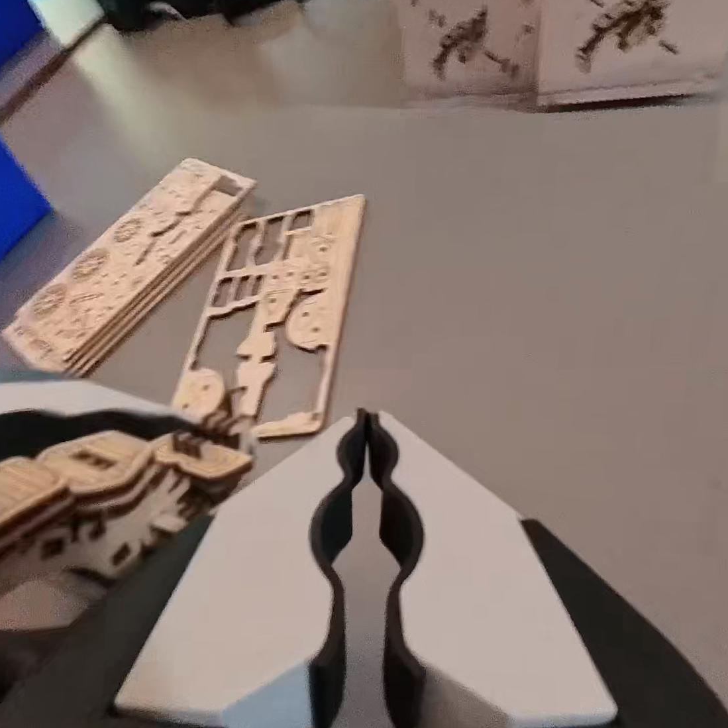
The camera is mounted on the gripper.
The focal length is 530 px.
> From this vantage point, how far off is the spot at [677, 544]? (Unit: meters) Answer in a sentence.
From the viewpoint of this photo, the spot at [677, 544] is 0.161 metres away.
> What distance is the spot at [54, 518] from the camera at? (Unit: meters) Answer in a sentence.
The spot at [54, 518] sits 0.083 metres from the camera.
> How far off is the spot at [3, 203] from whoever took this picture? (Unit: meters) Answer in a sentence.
From the viewpoint of this photo, the spot at [3, 203] is 0.468 metres away.
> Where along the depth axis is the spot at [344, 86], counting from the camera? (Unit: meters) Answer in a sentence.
From where the picture was taken, the spot at [344, 86] is about 0.441 metres away.
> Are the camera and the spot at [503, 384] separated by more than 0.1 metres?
yes
